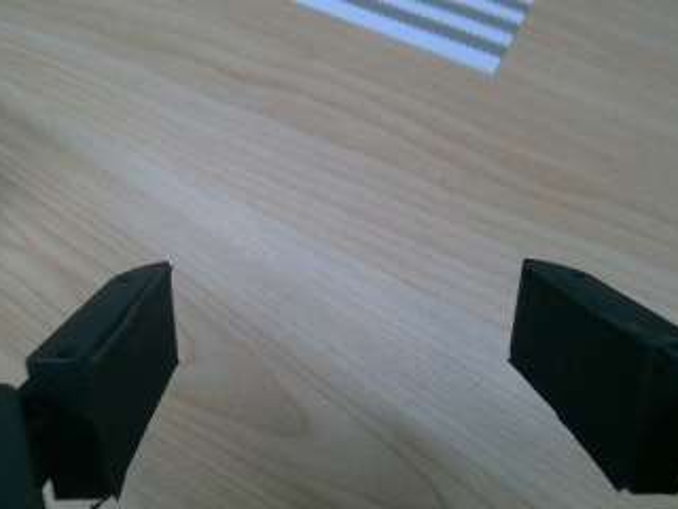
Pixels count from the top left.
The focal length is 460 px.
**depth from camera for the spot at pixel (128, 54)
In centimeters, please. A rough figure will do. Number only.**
20

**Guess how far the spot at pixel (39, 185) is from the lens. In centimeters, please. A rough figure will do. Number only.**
15

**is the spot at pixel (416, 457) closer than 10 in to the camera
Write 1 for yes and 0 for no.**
1

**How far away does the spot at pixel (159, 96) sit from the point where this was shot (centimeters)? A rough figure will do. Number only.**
19

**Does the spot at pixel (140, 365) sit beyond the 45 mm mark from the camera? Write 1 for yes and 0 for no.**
1

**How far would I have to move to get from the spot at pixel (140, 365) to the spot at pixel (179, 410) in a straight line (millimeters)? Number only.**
53

